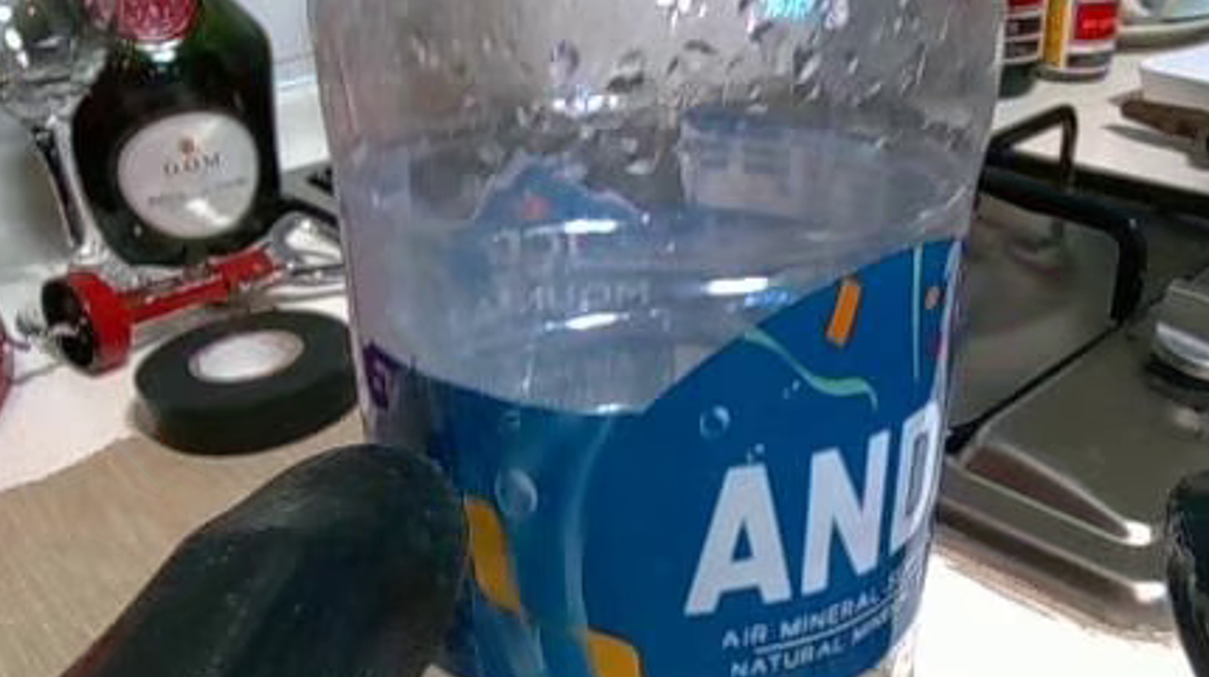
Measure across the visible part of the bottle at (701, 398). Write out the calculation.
Real span ≈ 5.8 cm
Edge pixels: (364, 398), (946, 398)
Span in pixels = 946 - 364 = 582 px
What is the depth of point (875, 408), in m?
0.106
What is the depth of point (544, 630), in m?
0.110
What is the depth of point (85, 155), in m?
0.455
